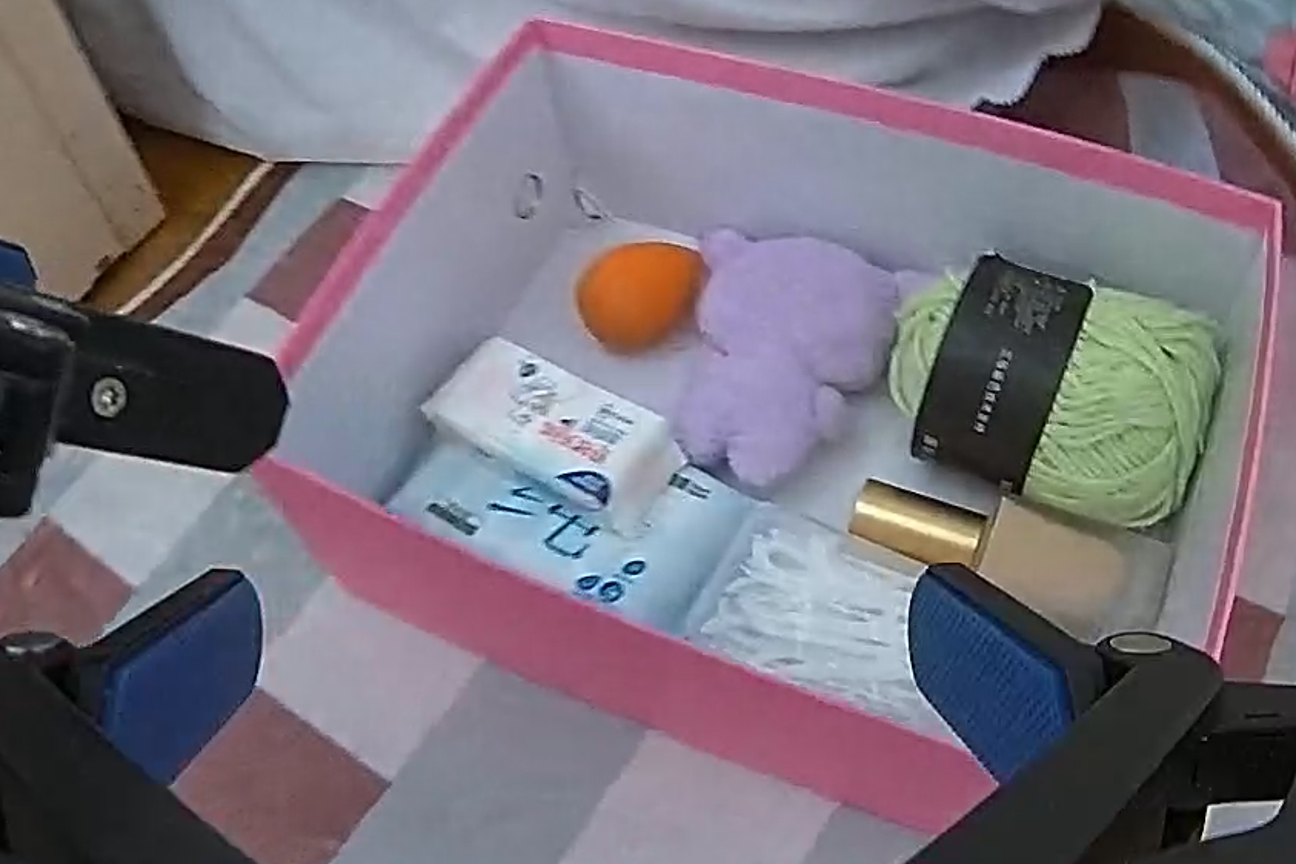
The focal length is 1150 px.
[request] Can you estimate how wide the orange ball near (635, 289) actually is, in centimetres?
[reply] 5.0 centimetres
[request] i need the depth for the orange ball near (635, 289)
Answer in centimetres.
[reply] 43.8 centimetres
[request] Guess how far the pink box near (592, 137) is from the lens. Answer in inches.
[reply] 18.2 inches
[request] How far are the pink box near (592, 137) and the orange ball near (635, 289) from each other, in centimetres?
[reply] 6.9 centimetres
